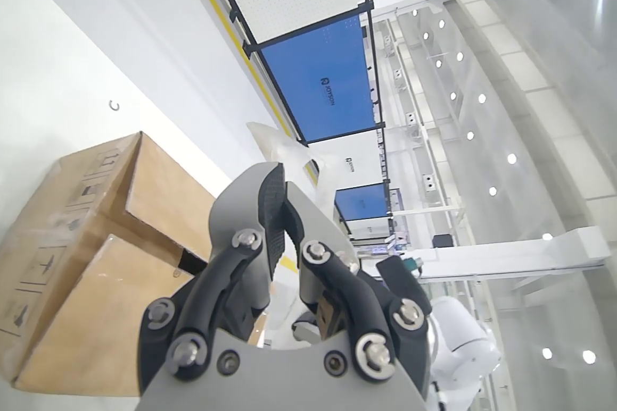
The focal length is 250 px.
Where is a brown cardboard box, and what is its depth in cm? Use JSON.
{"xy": [59, 303], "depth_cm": 18.2}
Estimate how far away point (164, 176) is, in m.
0.281
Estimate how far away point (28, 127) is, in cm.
30.6
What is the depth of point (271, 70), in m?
2.567
